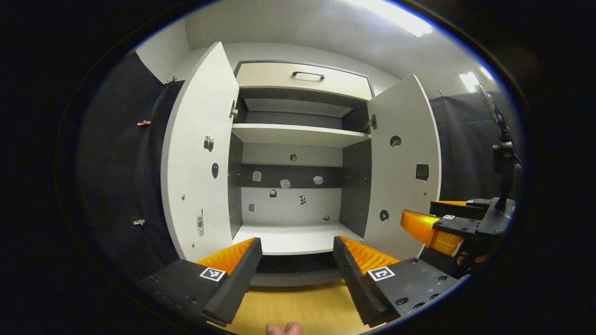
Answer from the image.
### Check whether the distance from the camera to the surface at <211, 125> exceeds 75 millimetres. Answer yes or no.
Yes.

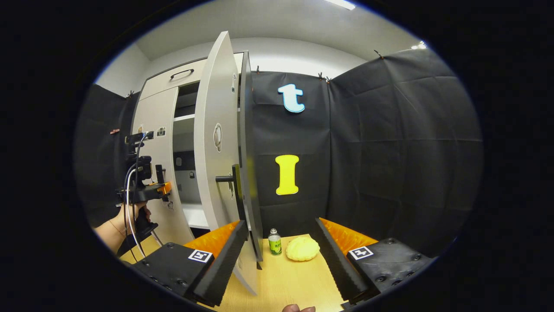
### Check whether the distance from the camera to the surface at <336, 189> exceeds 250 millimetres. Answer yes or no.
Yes.

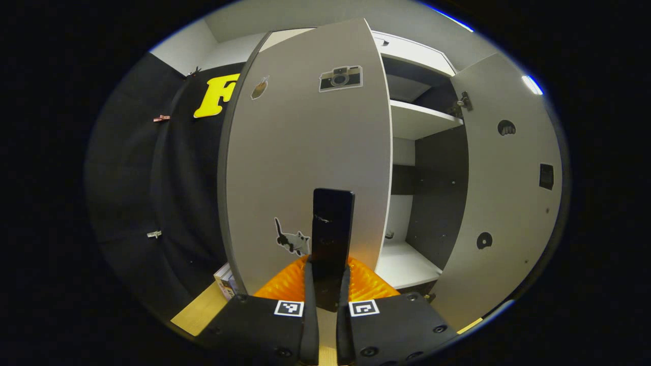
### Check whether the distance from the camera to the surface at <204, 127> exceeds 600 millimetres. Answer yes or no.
No.

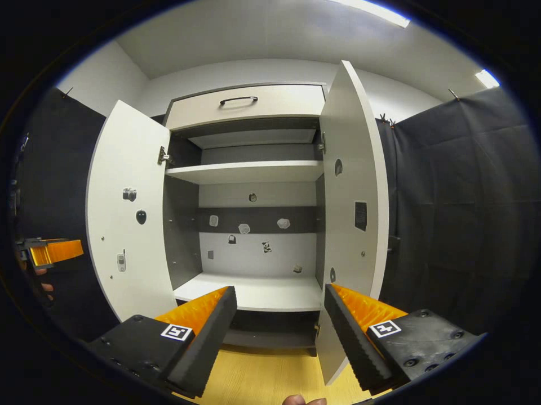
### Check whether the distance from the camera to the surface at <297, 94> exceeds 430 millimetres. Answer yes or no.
No.

